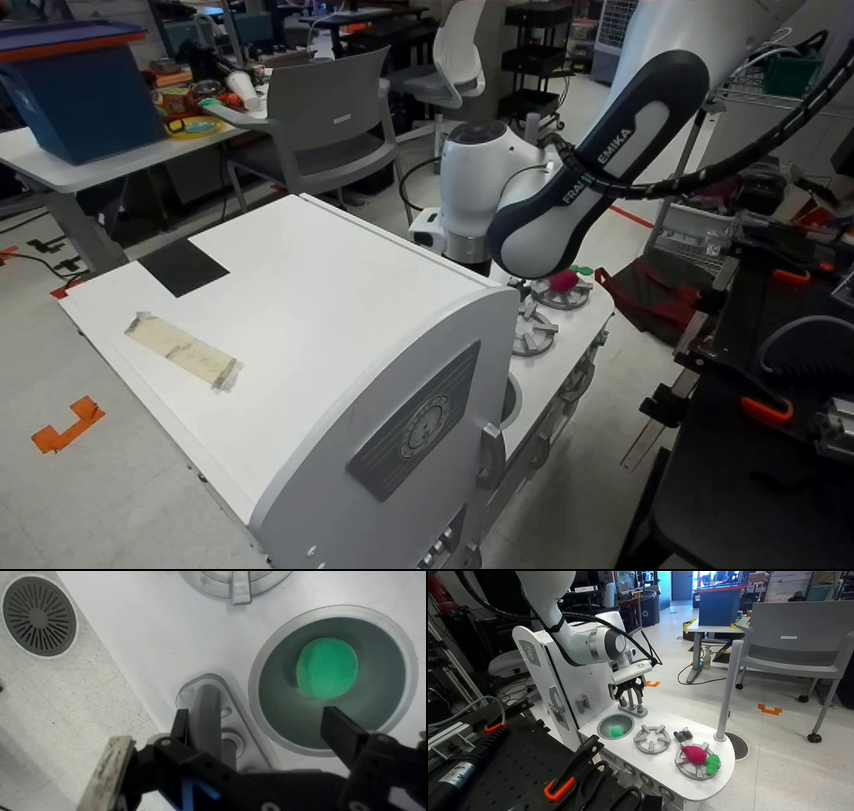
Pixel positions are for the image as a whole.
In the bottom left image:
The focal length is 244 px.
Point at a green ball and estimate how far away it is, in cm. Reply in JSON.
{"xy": [328, 667], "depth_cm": 27.5}
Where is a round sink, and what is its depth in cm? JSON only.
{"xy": [254, 687], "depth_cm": 28.4}
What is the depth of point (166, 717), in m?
0.310
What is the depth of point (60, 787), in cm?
119.2
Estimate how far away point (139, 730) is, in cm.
105.9
